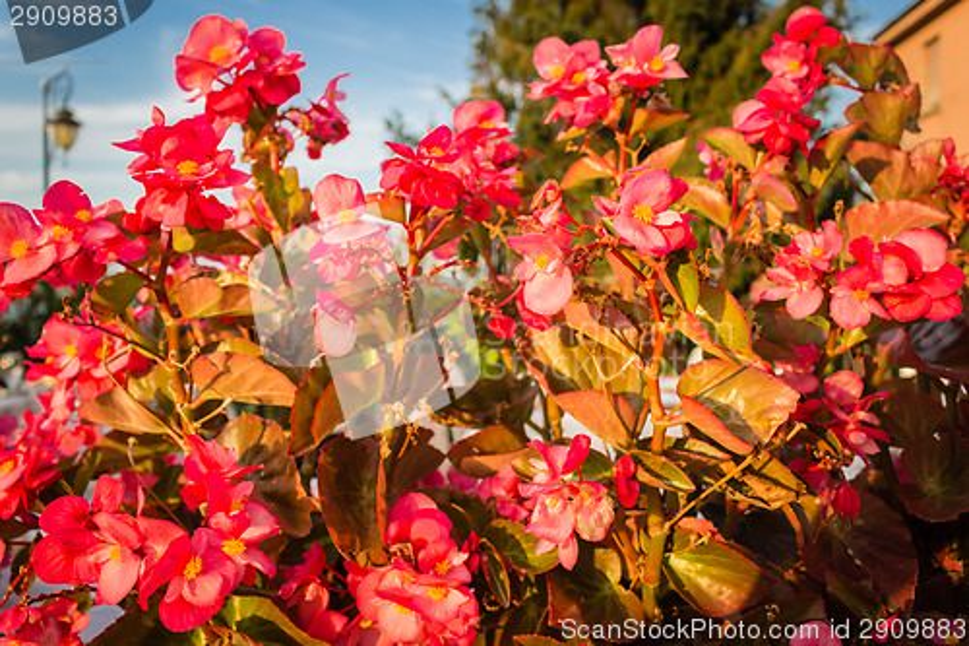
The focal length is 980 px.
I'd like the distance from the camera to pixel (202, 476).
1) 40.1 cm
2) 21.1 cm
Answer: 1
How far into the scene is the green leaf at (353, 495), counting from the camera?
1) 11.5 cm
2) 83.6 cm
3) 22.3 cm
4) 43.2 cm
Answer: 4
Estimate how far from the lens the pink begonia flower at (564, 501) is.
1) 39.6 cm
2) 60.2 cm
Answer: 1
